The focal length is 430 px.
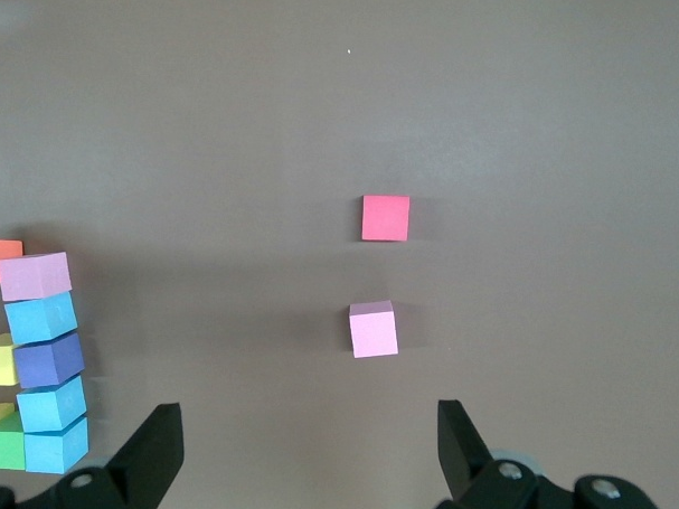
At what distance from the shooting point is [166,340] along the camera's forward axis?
67.4 cm

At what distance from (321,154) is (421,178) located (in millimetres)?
146

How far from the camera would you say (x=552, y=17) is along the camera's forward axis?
575 mm

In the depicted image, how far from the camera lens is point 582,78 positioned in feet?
1.913

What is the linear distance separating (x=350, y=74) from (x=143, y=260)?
413 mm

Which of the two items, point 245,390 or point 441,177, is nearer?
point 441,177

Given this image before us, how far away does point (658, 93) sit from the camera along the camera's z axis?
579 millimetres

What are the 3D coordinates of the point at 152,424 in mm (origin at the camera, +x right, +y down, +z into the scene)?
(-72, 65, 165)

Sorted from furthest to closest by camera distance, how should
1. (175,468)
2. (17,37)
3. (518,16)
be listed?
(17,37) > (518,16) > (175,468)

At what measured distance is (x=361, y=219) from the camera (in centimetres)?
62.9

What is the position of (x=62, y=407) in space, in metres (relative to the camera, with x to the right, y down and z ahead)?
(-0.415, 0.229, 0.642)

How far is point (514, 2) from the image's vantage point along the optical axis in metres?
0.576

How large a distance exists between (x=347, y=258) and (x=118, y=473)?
1.738 feet

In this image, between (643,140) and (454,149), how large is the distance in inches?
10.12

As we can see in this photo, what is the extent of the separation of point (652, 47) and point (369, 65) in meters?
0.378

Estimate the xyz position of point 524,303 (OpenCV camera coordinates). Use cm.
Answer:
(26.9, 7.2, 63.0)

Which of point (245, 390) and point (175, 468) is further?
point (245, 390)

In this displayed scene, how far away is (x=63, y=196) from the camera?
655mm

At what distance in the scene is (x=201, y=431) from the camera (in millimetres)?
691

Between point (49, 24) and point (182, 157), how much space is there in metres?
0.272

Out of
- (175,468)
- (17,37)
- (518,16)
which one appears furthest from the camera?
(17,37)

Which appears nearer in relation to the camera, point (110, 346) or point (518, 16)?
point (518, 16)

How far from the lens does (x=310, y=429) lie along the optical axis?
678 mm
